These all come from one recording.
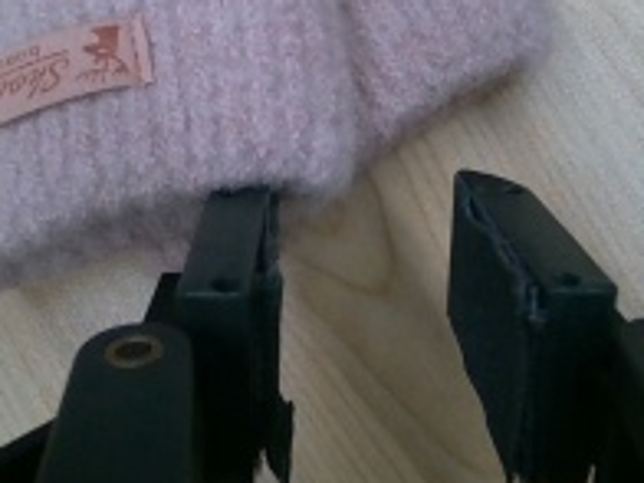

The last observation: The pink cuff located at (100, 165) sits 4.4 in from the camera.
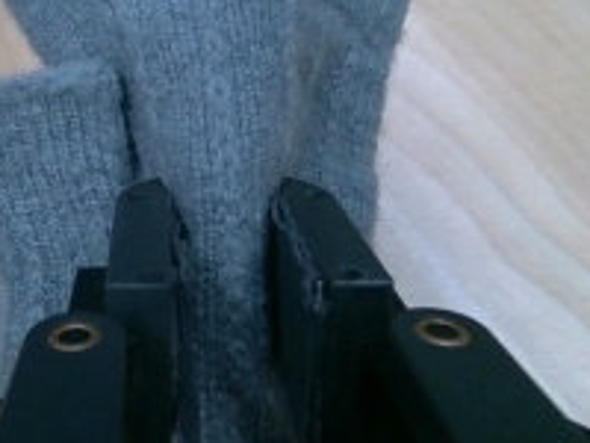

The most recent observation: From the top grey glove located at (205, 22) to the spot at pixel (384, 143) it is 4.6 in.
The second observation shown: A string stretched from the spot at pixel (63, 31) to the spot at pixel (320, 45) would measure 2.1 in.
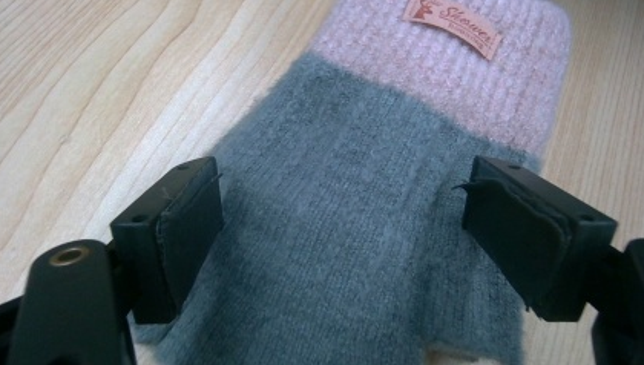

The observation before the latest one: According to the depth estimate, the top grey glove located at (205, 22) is 4.0 in from the camera.
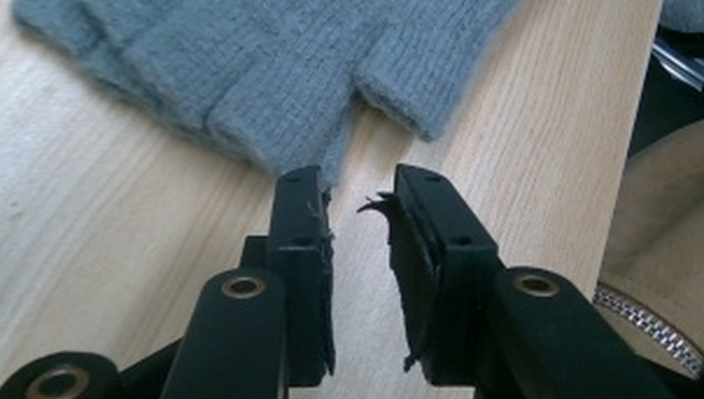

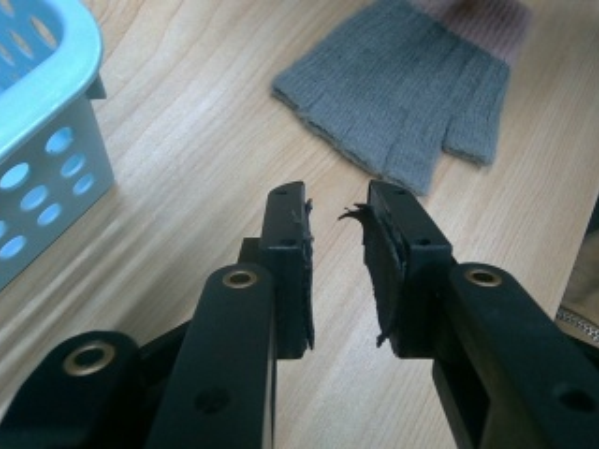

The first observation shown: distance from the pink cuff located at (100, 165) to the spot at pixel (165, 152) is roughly 0.4 in
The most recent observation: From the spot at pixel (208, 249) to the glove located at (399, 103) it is 4.8 in.
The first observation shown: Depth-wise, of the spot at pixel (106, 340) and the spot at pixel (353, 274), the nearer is the spot at pixel (106, 340).
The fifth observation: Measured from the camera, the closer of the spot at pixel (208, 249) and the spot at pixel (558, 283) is the spot at pixel (208, 249).
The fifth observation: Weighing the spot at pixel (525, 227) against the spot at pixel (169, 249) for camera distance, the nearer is the spot at pixel (169, 249).
